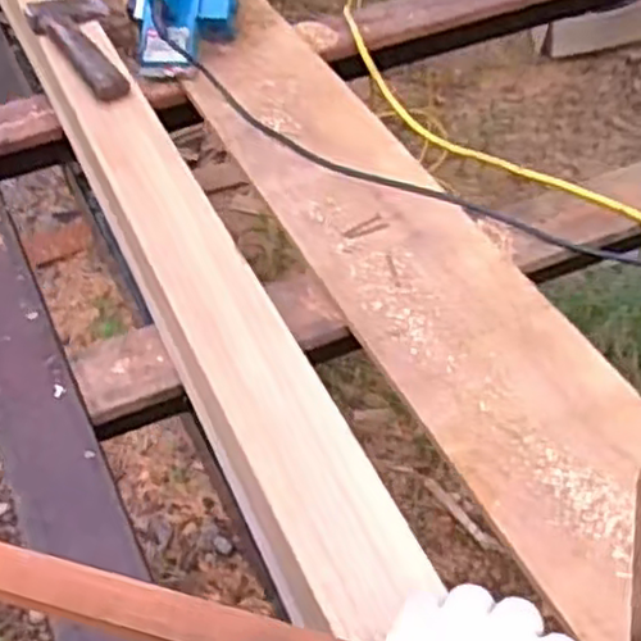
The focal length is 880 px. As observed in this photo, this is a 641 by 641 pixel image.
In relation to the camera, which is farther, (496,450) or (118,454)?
(118,454)

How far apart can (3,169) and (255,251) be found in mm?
1009

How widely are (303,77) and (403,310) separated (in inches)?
19.81

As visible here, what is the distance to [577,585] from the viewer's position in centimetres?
68.5

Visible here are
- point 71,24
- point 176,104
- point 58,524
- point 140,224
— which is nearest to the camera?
point 58,524

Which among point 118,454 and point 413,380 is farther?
point 118,454

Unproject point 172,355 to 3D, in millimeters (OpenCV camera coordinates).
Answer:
(-146, 35, 859)

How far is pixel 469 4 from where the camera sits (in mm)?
1495

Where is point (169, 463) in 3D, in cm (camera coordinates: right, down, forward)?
(-31.6, 29.9, 181.1)

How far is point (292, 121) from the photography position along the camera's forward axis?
118.7 centimetres

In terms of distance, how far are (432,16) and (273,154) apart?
49.5 centimetres

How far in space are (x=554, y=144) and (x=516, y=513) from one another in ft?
7.197

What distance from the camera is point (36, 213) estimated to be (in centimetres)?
248.8

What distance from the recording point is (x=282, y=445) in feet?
2.138

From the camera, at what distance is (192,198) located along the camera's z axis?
33.72 inches

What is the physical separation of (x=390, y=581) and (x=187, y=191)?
17.87 inches

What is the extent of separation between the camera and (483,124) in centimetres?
280.6

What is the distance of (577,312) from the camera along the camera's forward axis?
1.946 metres

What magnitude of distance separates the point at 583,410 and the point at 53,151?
0.828m

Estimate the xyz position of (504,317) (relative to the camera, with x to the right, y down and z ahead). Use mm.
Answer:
(186, -2, 910)

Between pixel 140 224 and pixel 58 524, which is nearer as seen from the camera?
pixel 58 524

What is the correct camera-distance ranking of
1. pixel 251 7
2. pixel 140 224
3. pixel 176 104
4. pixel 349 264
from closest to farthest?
pixel 140 224 → pixel 349 264 → pixel 176 104 → pixel 251 7

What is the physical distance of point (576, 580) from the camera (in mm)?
688
